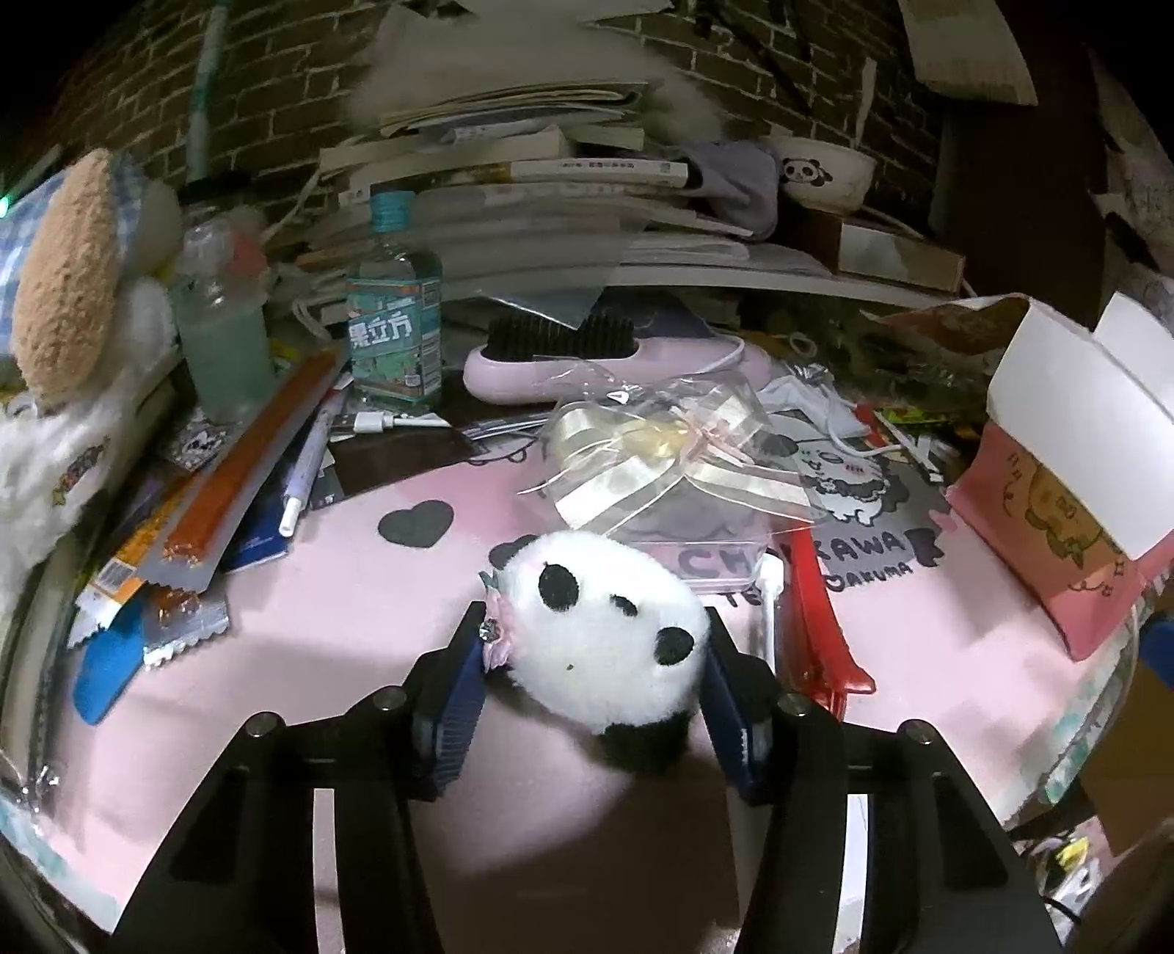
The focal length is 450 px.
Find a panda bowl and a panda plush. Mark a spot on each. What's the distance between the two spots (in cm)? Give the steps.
Panda bowl: pixel (825, 177), depth: about 26.0 cm
Panda plush: pixel (593, 627), depth: about 10.1 cm
Difference in the image plane: about 35.2 cm
Depth difference = 26.0 - 10.1 = 15.9 cm
Distance = sqrt(difference in the image plane^2 + depth difference^2) = sqrt(35.2^2 + 15.9^2) = 38.6 cm
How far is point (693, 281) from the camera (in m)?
0.255
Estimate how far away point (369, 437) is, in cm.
19.5
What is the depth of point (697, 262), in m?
0.250
